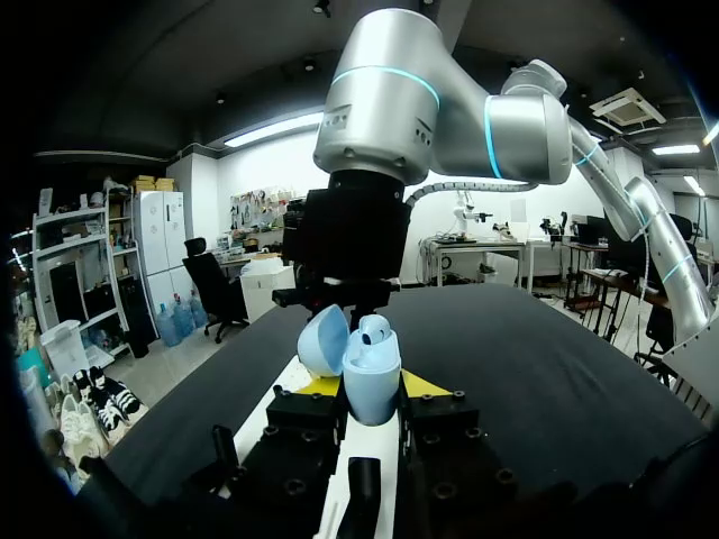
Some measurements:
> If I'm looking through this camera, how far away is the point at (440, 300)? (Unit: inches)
22.5 inches
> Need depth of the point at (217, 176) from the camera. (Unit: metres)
3.061 metres
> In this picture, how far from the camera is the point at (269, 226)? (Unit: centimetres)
309.7 centimetres
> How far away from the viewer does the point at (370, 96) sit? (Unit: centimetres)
12.7 centimetres
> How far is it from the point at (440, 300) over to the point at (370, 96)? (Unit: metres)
0.504 metres
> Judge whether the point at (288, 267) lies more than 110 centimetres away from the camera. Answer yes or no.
yes
